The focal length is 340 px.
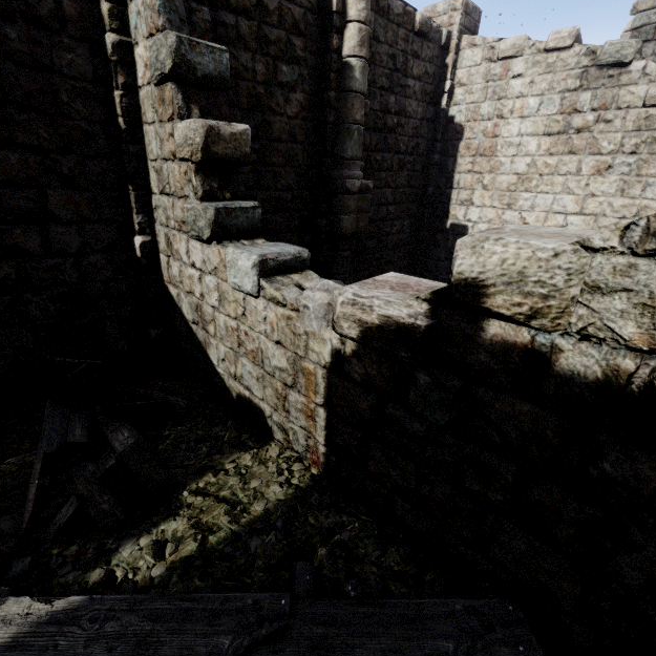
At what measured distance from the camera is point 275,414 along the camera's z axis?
4.25m

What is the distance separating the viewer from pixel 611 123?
319 inches

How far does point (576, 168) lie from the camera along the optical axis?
8.74 metres

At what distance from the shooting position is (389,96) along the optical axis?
9011mm

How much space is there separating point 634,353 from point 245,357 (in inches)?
150

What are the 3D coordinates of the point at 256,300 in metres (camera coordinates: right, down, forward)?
(-0.84, -0.32, 3.92)

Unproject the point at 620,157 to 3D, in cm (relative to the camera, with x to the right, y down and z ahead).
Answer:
(705, -409, 813)

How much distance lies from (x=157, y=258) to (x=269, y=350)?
324 centimetres

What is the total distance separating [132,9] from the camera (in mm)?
4448

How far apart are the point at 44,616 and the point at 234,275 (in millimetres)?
3237

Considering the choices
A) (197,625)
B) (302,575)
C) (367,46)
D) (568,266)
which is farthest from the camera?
(367,46)

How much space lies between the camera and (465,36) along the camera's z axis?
9806mm

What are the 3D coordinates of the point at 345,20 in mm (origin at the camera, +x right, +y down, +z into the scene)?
(361, -6410, 6986)

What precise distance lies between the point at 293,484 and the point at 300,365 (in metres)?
1.35

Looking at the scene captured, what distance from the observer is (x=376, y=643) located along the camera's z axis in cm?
222

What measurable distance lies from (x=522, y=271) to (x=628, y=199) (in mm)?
9303

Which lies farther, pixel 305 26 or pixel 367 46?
pixel 367 46

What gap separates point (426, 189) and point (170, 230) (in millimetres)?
9017

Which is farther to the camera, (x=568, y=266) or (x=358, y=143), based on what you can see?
(x=358, y=143)

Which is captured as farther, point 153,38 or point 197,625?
point 153,38

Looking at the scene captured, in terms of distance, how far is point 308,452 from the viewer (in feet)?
13.1

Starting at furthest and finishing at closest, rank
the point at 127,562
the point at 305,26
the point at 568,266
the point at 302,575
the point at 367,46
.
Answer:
the point at 367,46 > the point at 305,26 > the point at 127,562 > the point at 302,575 > the point at 568,266

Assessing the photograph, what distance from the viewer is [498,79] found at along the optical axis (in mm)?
9488
